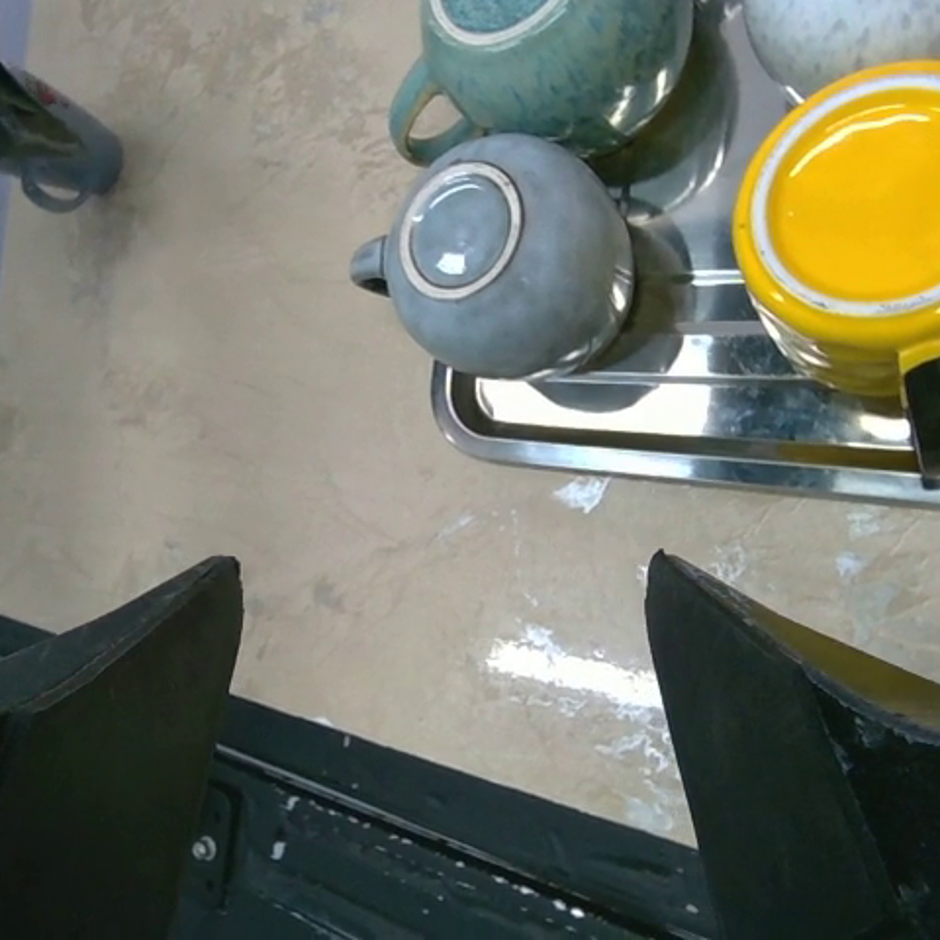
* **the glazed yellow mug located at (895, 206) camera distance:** 0.211 meters
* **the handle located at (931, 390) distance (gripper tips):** 0.165 meters
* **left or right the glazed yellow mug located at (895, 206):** right
